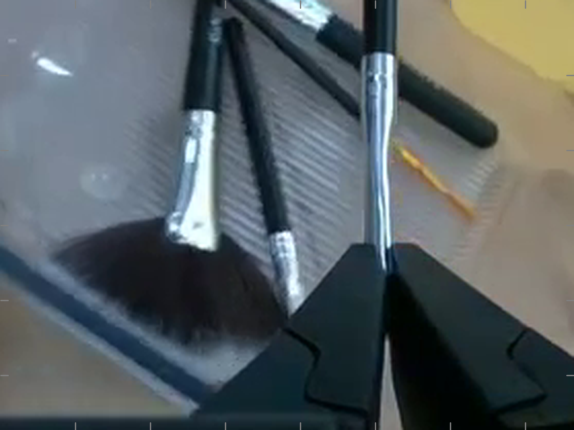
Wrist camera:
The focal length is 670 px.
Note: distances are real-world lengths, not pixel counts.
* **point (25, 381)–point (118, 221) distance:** 5.3 cm
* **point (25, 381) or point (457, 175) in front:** Point (25, 381)
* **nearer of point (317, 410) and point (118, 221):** Point (317, 410)
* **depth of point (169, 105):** 23.4 cm
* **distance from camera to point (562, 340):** 21.9 cm
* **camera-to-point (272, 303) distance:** 21.2 cm
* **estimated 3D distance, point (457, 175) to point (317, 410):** 18.8 cm
